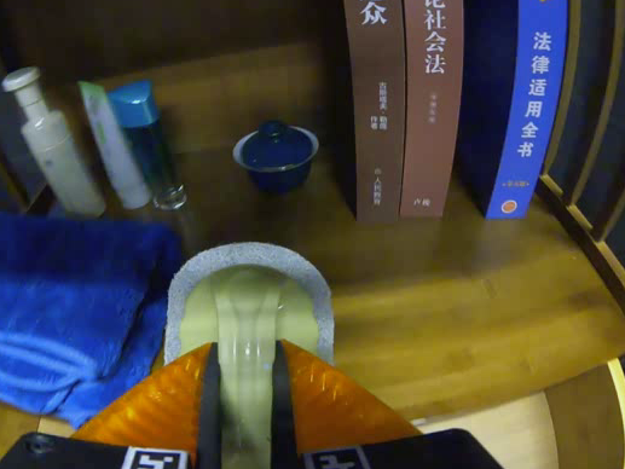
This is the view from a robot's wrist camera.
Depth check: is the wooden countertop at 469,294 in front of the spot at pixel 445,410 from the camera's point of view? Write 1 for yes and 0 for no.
0
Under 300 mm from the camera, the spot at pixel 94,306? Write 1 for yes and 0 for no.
1
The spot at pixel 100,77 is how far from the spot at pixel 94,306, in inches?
12 in
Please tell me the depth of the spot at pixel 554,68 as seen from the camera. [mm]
208 mm
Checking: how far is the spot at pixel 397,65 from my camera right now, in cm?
22 cm
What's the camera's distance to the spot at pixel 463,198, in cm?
34 cm
